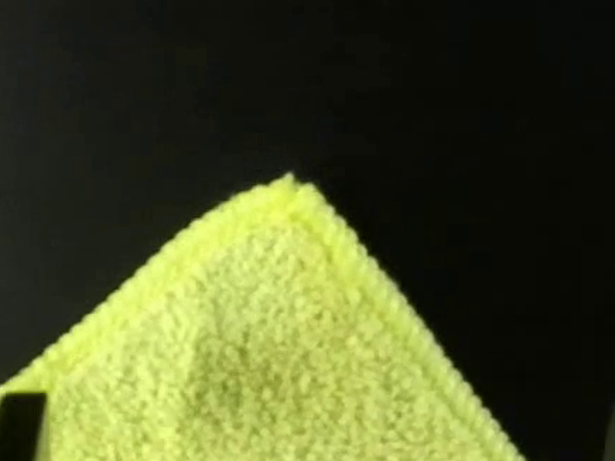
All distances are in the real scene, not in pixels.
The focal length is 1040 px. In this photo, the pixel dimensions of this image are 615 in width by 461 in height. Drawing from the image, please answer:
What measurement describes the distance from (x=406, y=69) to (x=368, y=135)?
0.51 inches

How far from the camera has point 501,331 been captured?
0.646ft

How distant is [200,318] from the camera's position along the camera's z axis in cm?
19.0

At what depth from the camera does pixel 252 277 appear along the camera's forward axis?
0.190 m

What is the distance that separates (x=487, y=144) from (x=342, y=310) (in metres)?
0.039

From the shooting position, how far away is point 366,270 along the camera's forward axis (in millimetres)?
190

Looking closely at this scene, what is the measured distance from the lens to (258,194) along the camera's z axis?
0.188 meters

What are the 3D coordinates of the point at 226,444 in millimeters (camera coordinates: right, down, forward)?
(-15, 40, 192)

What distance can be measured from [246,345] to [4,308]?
0.046 m

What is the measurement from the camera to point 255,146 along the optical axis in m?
0.190

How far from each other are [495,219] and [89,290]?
75mm

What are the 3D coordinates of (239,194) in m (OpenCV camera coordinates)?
(-0.013, -0.007, 0.191)

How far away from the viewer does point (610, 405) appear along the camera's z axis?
0.656ft

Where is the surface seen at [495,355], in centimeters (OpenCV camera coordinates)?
(3.4, 2.3, 19.7)

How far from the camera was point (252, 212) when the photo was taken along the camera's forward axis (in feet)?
0.617

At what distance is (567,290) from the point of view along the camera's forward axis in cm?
19.6

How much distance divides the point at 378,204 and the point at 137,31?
2.10 inches
